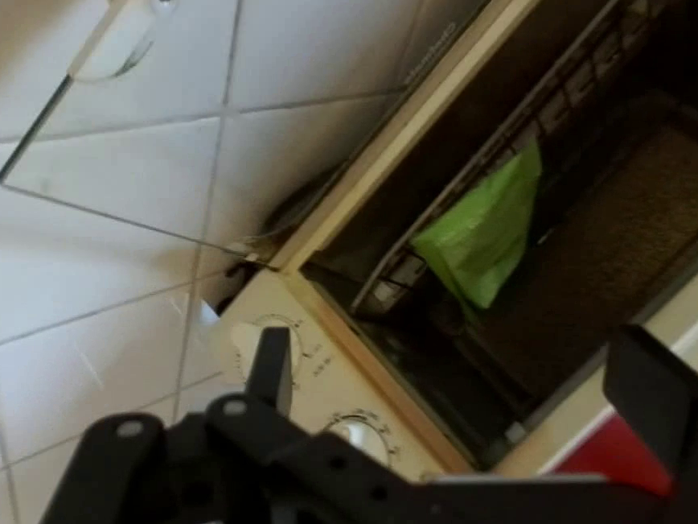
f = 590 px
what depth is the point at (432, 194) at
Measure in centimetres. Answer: 38.9 cm.
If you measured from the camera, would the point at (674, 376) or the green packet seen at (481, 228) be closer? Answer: The point at (674, 376), it seems.
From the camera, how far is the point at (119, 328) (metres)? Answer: Looks like 0.325 m.
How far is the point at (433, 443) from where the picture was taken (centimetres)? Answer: Maybe 27.2 cm.
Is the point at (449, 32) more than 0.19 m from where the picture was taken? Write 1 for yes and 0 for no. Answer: 1
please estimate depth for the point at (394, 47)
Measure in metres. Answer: Approximately 0.313 m.
